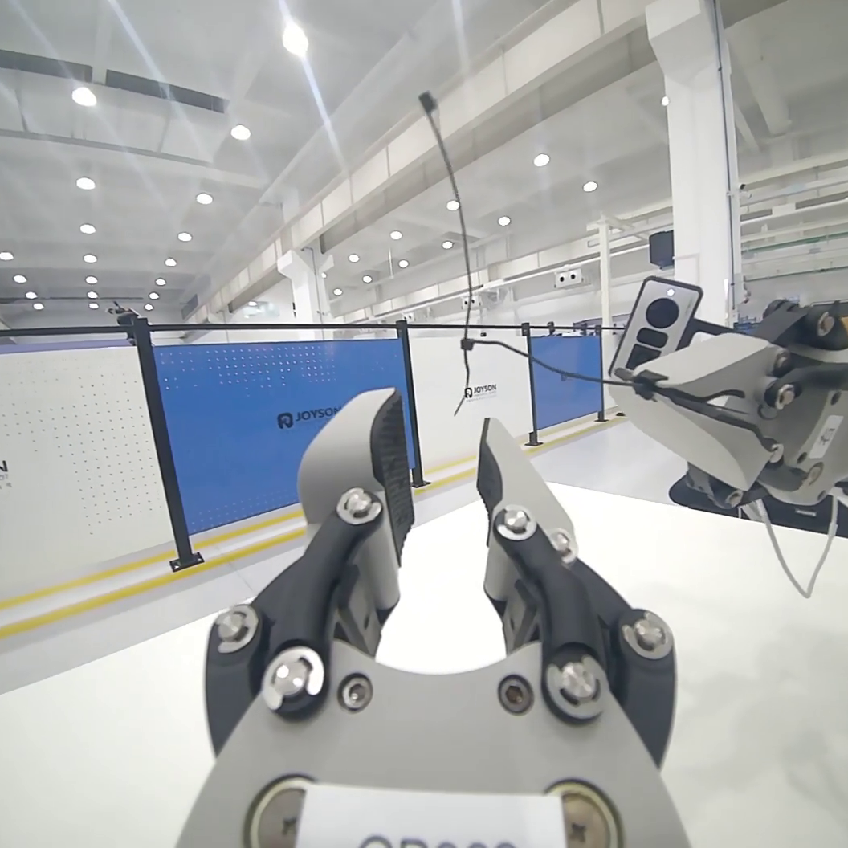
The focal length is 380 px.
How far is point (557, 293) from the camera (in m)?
5.681
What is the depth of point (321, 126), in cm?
422.7
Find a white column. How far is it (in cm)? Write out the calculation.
Position in the image: (694, 120)
Endpoints: (670, 165), (736, 158)
Apparent span = √((736 − 670)² + (165 − 158)²) = 66 px
Actual span ≈ 66.6 cm
Depth = focal length × actual span ÷ apparent span = 380 × 66.6 ÷ 66 = 383.5 cm
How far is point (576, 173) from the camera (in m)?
5.063
